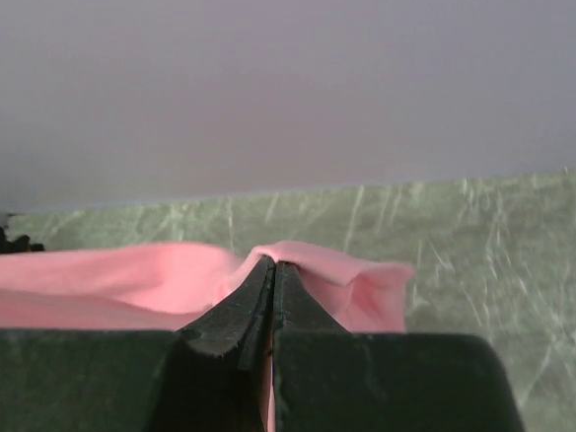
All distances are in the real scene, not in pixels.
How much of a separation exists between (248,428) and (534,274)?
574mm

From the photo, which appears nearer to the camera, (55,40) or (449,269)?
(55,40)

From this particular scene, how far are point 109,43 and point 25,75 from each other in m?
0.142

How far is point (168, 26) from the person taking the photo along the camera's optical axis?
399 mm

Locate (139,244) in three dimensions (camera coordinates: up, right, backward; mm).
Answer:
(-53, -281, -735)

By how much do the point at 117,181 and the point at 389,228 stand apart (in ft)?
1.609

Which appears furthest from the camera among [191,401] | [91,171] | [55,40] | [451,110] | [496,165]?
[91,171]

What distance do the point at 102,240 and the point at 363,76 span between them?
59.4cm

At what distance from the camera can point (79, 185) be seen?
2.416 feet

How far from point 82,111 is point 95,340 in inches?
23.24

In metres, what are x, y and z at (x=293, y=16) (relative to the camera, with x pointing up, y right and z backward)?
(0.197, 0.005, -0.378)

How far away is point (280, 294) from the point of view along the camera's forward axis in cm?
10.0

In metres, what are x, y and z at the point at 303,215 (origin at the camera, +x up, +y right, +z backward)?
(0.001, 0.026, -0.663)

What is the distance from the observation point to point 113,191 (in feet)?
2.450

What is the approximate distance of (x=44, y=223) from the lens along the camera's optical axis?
2.714ft

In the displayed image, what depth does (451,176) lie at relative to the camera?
0.612m

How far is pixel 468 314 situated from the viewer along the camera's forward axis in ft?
1.744

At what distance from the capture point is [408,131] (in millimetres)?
524

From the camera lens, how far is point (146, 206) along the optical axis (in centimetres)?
76.7

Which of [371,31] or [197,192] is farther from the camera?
[197,192]

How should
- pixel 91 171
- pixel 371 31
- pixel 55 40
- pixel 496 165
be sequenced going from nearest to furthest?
pixel 371 31, pixel 55 40, pixel 496 165, pixel 91 171

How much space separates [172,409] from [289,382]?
12 mm
